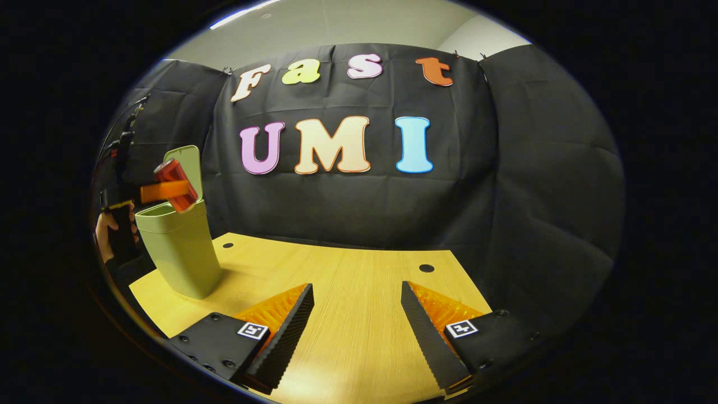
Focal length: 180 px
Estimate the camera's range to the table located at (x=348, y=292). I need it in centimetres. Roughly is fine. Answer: Around 46 centimetres.
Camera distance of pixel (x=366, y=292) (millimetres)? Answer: 464 millimetres.
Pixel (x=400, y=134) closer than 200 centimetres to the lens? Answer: Yes
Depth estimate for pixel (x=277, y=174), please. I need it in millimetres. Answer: It's about 826 millimetres away.
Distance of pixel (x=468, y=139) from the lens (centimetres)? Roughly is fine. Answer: About 68 centimetres.
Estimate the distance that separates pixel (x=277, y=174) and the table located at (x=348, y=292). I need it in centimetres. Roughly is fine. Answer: Estimated: 70 centimetres.
